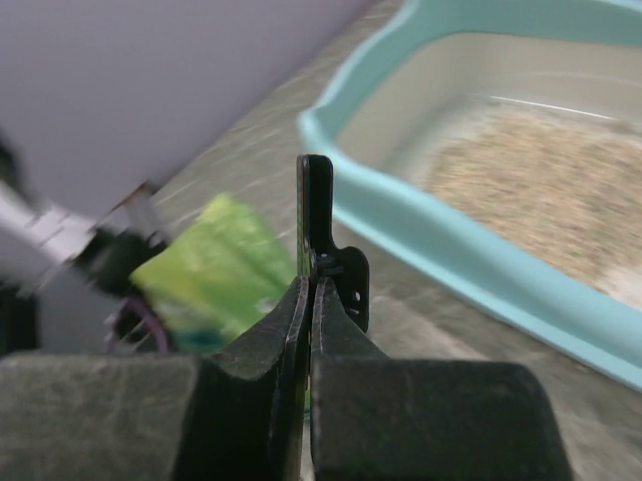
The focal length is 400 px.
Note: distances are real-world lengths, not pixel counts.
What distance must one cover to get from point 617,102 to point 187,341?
538mm

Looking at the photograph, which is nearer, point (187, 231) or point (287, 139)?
point (187, 231)

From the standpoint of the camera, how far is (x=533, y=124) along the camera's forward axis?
50.7 centimetres

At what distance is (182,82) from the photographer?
73.4 centimetres

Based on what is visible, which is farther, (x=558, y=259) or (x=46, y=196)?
(x=46, y=196)

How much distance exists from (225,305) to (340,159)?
175 millimetres

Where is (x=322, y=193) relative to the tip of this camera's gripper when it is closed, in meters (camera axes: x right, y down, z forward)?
(0.003, -0.036, 0.005)

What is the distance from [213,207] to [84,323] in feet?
1.436

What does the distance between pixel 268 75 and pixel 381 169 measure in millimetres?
403

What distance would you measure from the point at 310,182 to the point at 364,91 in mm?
376

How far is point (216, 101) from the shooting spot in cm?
79.1

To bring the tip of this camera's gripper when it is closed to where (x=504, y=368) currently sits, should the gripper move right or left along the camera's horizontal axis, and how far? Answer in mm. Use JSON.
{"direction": "right", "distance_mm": 20}

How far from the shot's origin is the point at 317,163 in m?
0.153

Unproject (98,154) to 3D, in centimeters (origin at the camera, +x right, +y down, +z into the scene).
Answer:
(-42.5, -15.5, 72.3)

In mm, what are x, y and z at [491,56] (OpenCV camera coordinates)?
(213, -239, 513)

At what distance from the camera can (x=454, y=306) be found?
0.433 m

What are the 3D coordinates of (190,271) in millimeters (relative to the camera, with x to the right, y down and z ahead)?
(-121, 28, 345)

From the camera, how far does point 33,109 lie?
0.631m

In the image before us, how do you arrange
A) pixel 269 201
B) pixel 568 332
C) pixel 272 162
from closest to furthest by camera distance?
pixel 568 332, pixel 269 201, pixel 272 162

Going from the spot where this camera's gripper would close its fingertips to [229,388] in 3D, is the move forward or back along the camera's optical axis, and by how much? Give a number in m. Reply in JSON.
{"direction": "back", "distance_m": 0.108}

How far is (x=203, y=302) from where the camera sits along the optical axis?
0.318 meters

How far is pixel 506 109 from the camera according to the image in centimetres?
53.5

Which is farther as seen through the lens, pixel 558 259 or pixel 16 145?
pixel 16 145

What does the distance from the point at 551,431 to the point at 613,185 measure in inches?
19.51

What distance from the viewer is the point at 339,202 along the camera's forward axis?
1.415ft

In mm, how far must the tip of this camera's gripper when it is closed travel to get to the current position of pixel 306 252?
15

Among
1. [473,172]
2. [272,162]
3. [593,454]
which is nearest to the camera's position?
[593,454]
